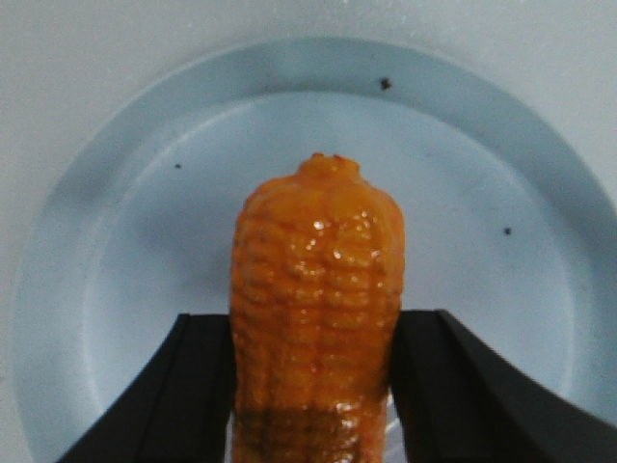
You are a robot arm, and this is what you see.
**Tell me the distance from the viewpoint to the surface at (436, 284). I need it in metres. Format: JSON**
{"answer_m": 0.158}

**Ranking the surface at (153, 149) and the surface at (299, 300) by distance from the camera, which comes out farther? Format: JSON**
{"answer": "surface at (153, 149)"}

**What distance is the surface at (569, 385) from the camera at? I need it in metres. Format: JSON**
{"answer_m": 0.157}

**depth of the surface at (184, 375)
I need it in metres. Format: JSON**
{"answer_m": 0.090}

